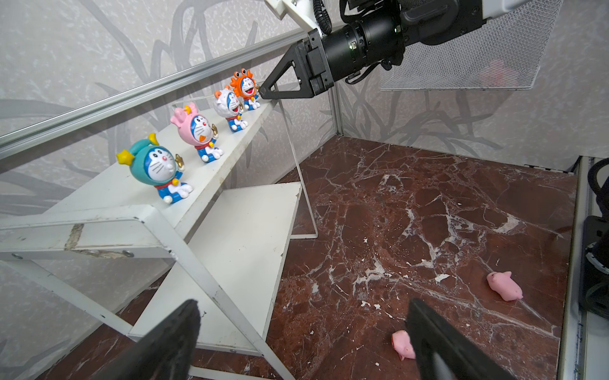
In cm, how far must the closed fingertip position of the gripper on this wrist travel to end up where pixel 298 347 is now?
35.1

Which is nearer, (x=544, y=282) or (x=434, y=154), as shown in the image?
(x=544, y=282)

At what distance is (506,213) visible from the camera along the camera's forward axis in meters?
0.465

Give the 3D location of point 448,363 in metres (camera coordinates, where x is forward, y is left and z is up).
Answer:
(0.069, -0.047, -0.052)

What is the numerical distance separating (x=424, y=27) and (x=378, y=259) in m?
0.384

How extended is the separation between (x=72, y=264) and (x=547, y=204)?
1049 millimetres

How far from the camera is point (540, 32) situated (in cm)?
42.9

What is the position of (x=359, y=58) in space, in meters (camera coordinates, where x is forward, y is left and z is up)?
(0.285, -0.075, 0.164)

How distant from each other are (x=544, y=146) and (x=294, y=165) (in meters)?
0.745

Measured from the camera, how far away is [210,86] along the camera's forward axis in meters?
0.584

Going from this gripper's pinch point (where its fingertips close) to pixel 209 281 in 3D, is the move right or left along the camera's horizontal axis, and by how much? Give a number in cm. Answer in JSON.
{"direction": "left", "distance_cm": 7.2}

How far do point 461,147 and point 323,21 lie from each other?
0.654 metres

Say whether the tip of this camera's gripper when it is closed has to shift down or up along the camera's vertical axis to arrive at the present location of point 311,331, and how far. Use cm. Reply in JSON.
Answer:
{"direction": "down", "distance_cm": 19.3}

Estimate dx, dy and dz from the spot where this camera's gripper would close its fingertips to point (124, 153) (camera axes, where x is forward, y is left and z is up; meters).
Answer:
(0.049, 0.119, 0.073)

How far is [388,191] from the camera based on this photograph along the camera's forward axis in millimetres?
606

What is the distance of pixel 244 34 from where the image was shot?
0.612m

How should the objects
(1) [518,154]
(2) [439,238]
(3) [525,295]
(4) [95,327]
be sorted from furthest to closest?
(1) [518,154], (4) [95,327], (2) [439,238], (3) [525,295]

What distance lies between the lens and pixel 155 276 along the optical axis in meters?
0.592

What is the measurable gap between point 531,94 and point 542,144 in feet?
0.428

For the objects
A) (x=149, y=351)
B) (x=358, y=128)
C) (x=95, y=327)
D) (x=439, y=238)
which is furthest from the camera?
(x=358, y=128)

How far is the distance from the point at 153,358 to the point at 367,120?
93.4 centimetres

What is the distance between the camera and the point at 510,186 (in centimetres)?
51.7

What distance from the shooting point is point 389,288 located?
412 mm

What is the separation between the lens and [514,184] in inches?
20.31

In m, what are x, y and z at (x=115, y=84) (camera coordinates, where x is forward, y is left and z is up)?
(0.454, 0.399, 0.209)

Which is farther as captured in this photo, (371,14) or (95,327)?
(95,327)

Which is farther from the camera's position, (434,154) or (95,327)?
(434,154)
